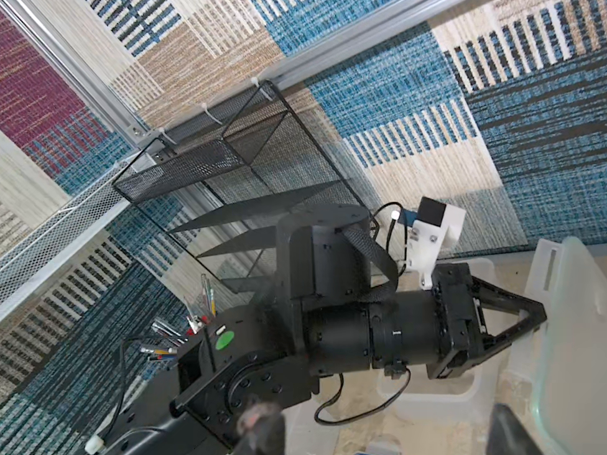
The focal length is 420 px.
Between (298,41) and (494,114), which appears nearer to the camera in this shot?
(494,114)

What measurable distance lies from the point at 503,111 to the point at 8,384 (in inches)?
32.84

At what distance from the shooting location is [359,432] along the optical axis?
0.587 metres

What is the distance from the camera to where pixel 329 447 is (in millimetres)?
605

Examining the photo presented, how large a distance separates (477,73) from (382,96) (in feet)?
0.466

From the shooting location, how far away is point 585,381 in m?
0.355

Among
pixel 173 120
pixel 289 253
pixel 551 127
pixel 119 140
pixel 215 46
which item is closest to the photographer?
pixel 289 253

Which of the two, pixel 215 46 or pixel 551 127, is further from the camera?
pixel 215 46

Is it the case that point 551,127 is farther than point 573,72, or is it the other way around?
point 551,127

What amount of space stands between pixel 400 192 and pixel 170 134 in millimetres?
430

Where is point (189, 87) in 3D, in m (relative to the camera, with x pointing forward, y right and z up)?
(0.752, -0.183, 0.225)

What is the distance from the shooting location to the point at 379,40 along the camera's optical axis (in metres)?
0.472

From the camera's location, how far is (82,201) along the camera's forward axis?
2.697 ft

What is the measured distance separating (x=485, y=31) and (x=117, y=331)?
79.3cm

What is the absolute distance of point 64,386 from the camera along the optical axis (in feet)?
2.677

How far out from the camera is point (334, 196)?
73.7 centimetres

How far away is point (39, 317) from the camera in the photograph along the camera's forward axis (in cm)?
80.5

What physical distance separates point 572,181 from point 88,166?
32.88 inches

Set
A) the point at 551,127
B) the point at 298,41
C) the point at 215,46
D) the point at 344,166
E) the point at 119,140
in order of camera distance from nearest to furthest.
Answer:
the point at 551,127 < the point at 298,41 < the point at 215,46 < the point at 344,166 < the point at 119,140

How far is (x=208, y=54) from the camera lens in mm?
676

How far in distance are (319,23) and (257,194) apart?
1.306ft

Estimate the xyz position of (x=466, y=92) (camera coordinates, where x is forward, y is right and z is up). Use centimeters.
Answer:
(50.6, 21.3, 16.4)

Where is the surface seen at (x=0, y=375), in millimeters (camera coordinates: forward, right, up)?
(766, -448, -206)
